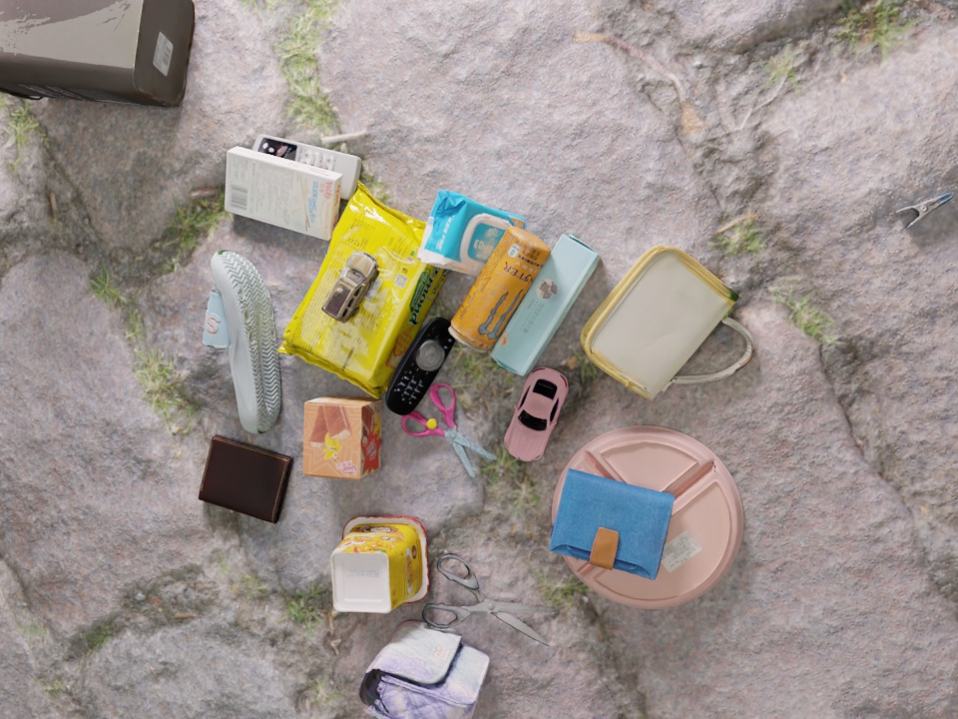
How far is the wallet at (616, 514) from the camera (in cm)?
109.9
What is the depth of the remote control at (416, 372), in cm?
116.9
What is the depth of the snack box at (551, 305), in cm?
110.8
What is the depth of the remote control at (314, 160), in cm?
120.3
